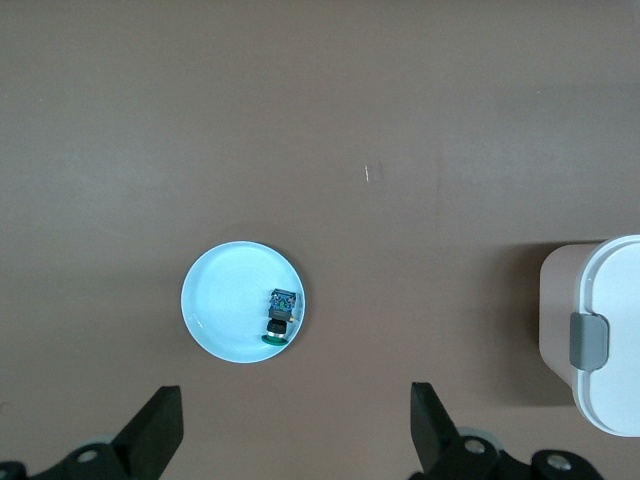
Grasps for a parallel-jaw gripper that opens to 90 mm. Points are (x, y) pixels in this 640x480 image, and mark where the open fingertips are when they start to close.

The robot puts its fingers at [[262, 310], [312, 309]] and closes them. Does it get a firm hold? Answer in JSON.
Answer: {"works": true}

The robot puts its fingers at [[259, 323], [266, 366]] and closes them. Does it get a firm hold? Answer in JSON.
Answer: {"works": true}

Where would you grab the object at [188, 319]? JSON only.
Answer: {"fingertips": [[262, 317], [294, 346]]}

